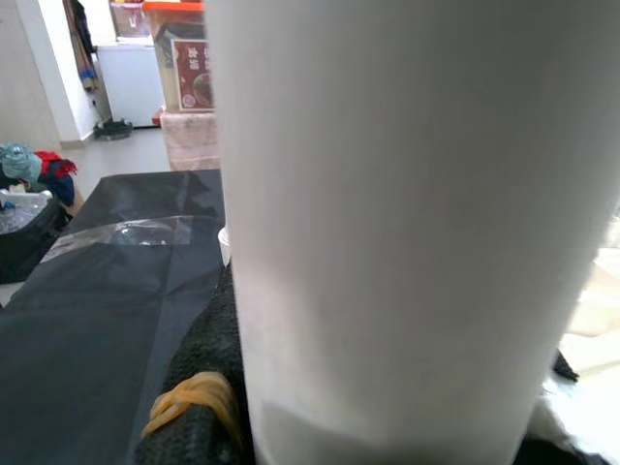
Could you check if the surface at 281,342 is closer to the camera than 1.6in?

No.

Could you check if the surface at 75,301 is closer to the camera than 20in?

Yes.

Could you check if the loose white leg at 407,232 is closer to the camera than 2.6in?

Yes.

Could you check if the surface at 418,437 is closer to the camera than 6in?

Yes.

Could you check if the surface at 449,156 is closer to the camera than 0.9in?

No.

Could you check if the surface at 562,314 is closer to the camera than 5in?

Yes.

